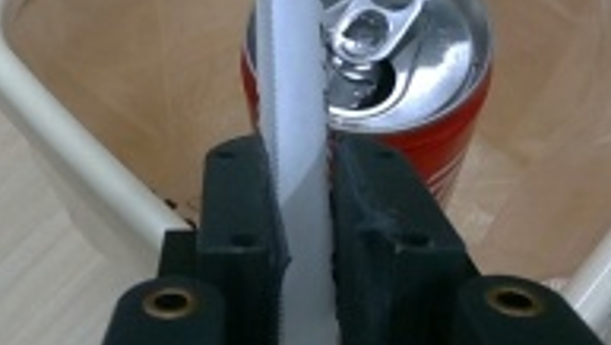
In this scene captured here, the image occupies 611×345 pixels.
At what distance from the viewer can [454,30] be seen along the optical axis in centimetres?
15.4

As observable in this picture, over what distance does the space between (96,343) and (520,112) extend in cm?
19.3

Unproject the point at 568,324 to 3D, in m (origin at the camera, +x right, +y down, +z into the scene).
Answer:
(0.025, 0.015, 0.070)

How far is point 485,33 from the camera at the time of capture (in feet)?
0.50

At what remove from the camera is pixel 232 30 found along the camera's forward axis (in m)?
0.25

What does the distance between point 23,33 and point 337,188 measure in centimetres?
11.9

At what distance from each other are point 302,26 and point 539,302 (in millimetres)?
57

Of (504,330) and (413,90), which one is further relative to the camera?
(413,90)

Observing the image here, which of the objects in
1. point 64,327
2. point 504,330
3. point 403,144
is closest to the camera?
point 504,330

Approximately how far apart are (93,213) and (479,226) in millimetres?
180

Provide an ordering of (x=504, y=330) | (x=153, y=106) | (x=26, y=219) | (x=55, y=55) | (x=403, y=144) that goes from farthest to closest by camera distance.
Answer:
(x=26, y=219)
(x=153, y=106)
(x=55, y=55)
(x=403, y=144)
(x=504, y=330)

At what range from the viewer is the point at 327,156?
0.10 m

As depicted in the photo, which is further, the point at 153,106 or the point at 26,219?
the point at 26,219

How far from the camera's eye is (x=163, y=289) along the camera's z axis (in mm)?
71

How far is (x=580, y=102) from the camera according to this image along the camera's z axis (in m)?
0.23

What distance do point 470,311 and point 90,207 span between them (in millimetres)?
107

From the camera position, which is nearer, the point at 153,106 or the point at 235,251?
the point at 235,251

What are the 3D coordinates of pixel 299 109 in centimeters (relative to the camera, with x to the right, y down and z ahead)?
(-0.1, -1.0, 10.3)

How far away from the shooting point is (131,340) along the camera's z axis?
0.209ft

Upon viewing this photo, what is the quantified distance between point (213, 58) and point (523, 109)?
12.2cm

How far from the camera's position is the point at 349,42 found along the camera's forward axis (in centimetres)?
15.4

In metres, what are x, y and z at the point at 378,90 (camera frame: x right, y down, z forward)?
(0.015, -0.018, 0.149)

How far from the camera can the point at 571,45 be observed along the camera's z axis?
0.23m
